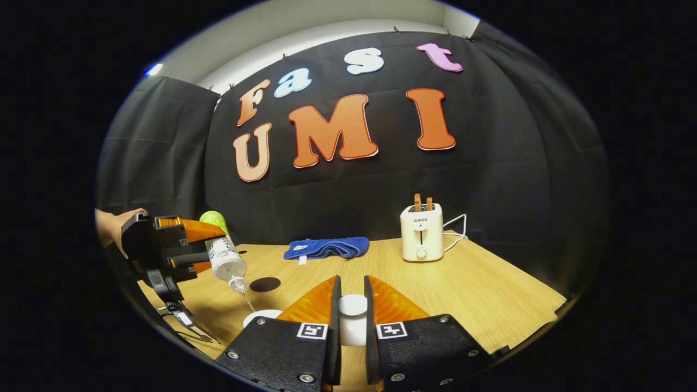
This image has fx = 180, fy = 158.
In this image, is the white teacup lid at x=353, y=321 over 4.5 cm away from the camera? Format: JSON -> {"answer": true}
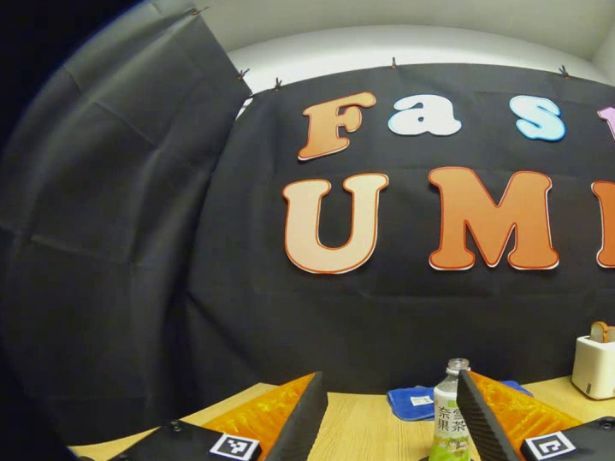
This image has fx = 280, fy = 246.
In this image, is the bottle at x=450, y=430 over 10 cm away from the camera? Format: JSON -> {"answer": true}
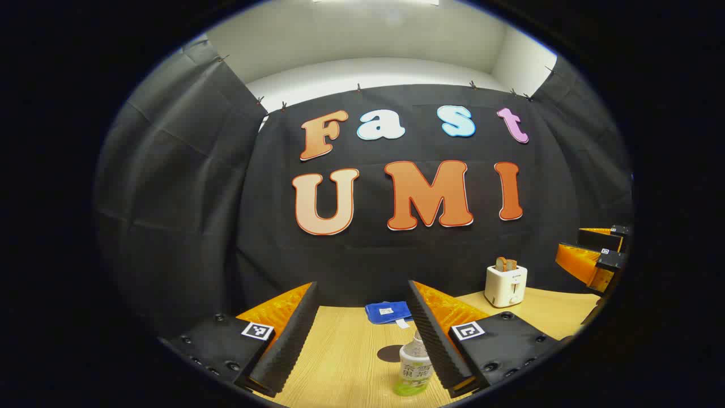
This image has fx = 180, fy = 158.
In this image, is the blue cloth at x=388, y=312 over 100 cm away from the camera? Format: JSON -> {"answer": false}
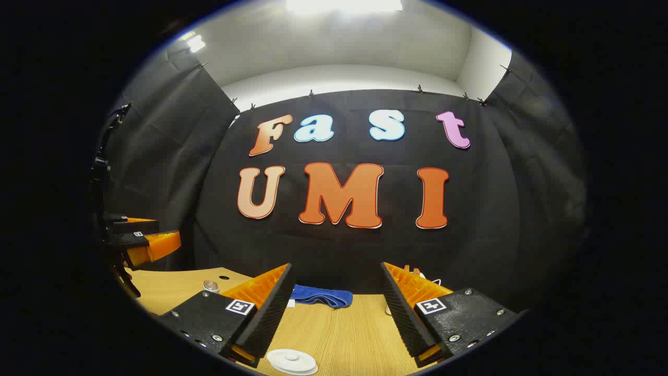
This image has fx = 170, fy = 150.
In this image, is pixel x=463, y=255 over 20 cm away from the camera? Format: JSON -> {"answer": true}
